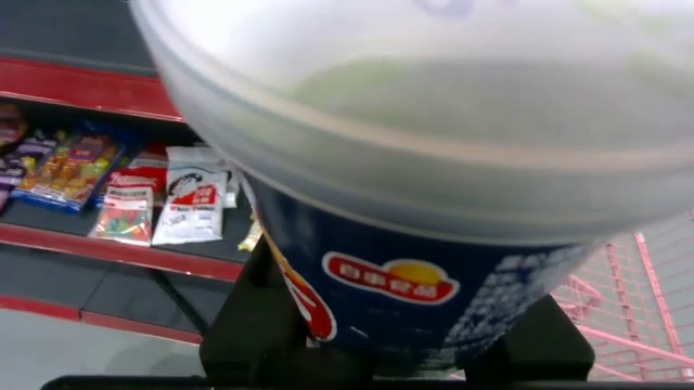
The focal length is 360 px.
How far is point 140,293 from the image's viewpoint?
3.423 feet

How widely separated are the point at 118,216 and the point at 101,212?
1.61 inches

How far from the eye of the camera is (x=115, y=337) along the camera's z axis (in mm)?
1040

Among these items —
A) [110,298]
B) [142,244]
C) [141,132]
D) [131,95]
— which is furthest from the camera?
[110,298]

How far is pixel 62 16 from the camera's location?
426mm

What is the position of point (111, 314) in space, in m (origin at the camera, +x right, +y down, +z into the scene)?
(-0.658, 0.339, 1.011)

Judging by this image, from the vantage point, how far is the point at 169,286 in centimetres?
104.4

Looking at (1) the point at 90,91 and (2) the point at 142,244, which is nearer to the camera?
(1) the point at 90,91

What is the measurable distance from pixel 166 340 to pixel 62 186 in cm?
53.8

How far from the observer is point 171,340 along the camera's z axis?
40.86 inches

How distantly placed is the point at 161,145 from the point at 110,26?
47.3 cm

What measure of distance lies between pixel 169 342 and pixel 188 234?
1.731ft

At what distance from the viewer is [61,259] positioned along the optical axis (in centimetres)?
108.5

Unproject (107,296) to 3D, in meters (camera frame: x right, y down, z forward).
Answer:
(-0.684, 0.293, 1.036)

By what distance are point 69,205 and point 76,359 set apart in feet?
1.857

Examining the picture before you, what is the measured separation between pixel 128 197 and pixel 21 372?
711mm

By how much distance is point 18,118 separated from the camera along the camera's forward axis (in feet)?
2.885

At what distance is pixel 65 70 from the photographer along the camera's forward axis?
0.360m

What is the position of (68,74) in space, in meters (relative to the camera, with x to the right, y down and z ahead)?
(-0.278, -0.124, 0.360)

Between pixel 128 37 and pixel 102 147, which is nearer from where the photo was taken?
pixel 128 37

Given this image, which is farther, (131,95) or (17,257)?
(17,257)

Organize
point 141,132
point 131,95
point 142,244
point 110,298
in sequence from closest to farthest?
point 131,95
point 142,244
point 141,132
point 110,298

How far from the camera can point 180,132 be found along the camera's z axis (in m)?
0.835
